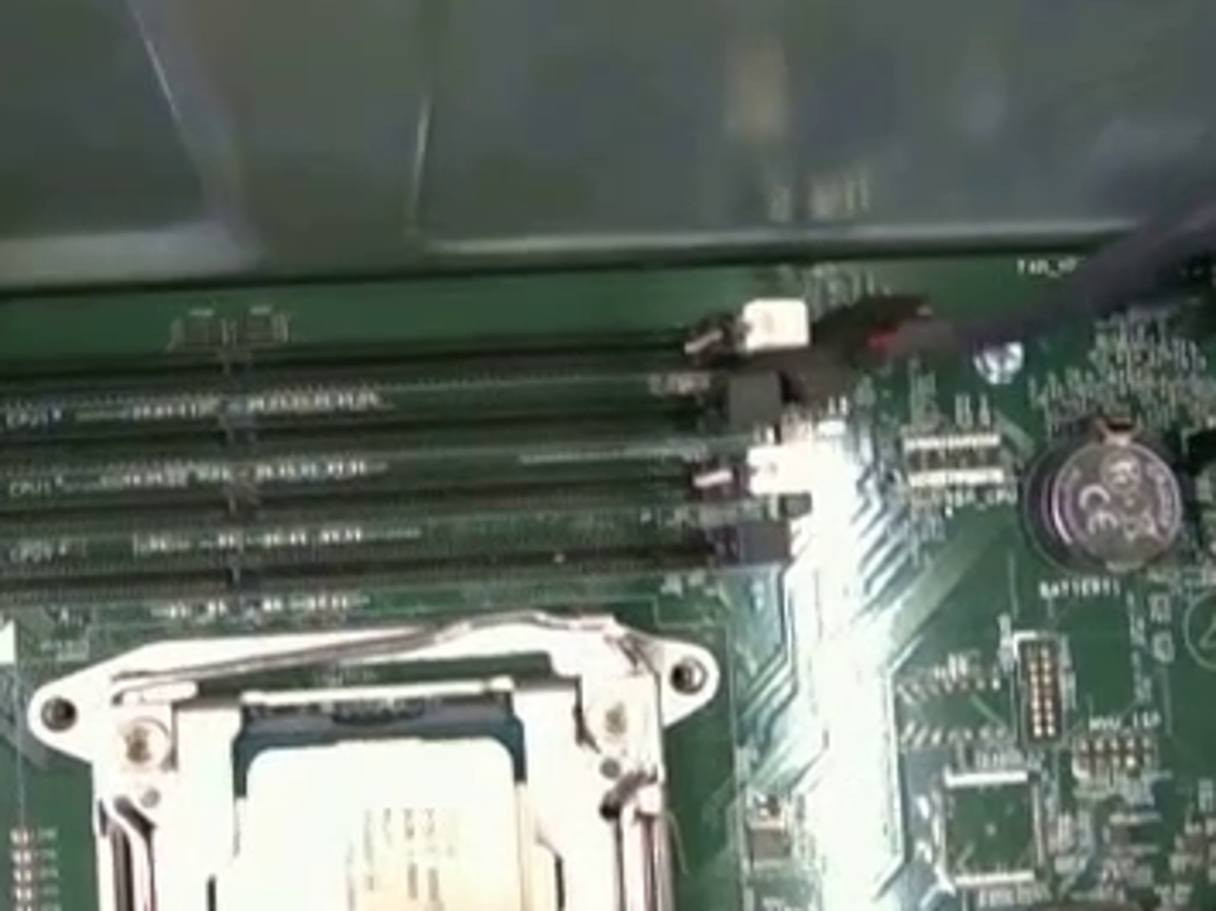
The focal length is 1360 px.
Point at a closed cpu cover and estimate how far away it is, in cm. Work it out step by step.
Position in the image: (628, 816)
Endpoints: (100, 899), (671, 868)
Size in pixels = sqrt((671 - 100)^2 + (899 - 868)^2) = 572 px
Real size ≈ 8.3 cm
Depth = focal length * real size / size in pixels = 1360 * 8.3 / 572 = 19.7 cm
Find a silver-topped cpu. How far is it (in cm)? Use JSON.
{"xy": [378, 888], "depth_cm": 19.3}
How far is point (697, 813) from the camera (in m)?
0.204
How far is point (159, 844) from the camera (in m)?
0.195
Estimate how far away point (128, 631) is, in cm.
20.2
